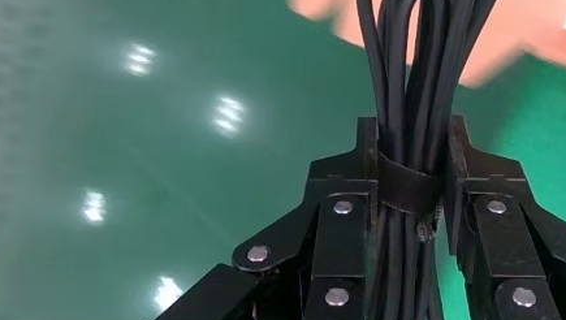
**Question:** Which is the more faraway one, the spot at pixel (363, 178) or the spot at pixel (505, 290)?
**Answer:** spot at pixel (363, 178)

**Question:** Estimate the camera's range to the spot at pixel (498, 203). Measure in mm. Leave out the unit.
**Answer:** 113

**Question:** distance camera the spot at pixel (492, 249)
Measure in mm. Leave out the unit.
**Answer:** 100

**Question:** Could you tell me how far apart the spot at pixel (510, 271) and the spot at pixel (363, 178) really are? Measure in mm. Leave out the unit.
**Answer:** 44

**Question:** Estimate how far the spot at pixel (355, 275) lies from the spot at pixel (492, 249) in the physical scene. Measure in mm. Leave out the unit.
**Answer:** 26

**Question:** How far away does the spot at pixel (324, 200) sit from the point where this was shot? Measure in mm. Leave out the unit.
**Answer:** 120

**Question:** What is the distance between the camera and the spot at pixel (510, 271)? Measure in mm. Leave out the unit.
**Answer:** 94

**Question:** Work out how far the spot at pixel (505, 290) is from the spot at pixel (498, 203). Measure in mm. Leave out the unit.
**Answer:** 28

